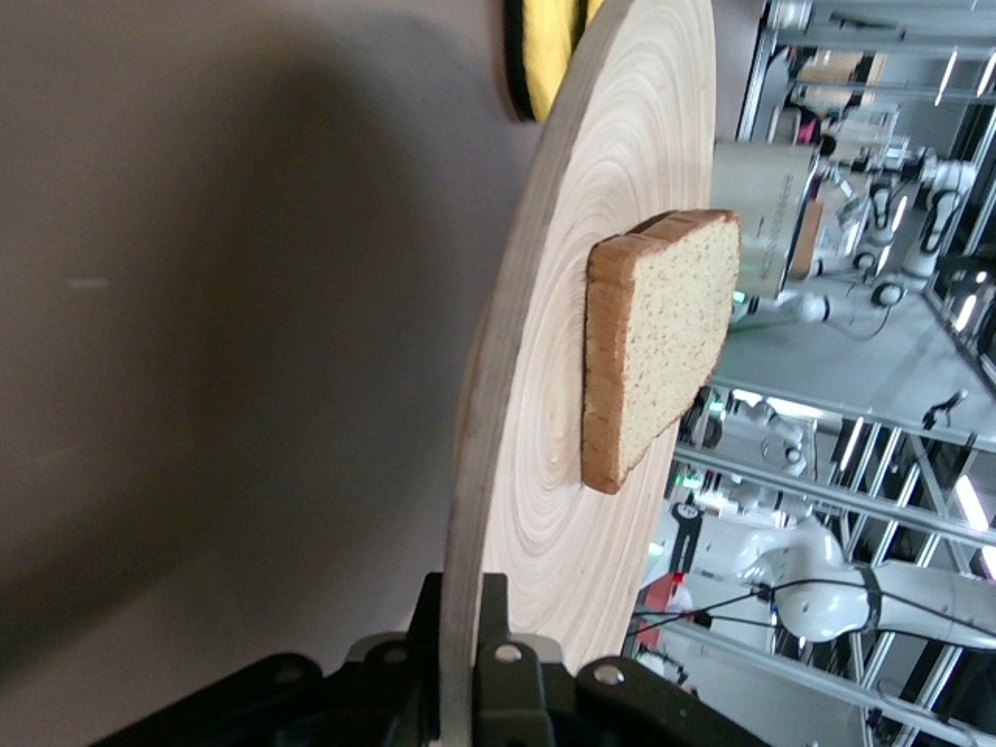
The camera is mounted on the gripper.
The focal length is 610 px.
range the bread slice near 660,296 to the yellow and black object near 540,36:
16.4 centimeters
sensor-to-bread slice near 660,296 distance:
21.8 centimeters
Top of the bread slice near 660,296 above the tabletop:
12.9 centimeters
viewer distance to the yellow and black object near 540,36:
29.6 centimeters
